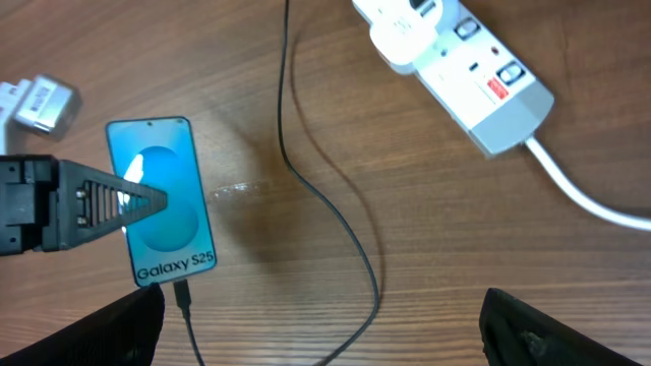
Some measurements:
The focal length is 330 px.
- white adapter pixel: 404,33
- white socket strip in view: true
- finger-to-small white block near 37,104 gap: 28.5 cm
